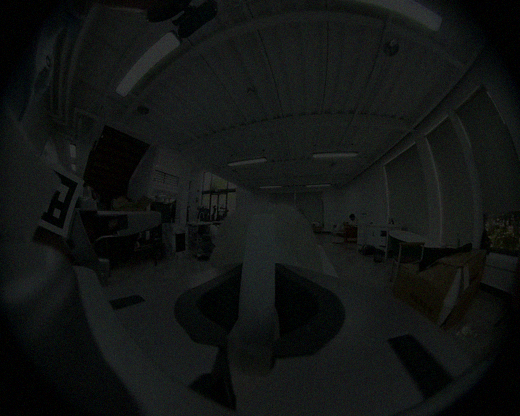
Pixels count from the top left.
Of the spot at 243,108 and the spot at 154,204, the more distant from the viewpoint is the spot at 154,204.
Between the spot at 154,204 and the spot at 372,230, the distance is 585 centimeters.
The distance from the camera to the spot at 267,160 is 398 centimeters.
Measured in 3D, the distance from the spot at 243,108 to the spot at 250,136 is 86 centimeters.
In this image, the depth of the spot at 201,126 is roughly 223 centimeters.
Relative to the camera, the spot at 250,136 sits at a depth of 270 centimeters.
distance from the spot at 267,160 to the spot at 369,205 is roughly 388 centimeters
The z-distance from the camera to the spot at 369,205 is 347 centimeters.
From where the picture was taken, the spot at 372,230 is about 273 centimeters away.
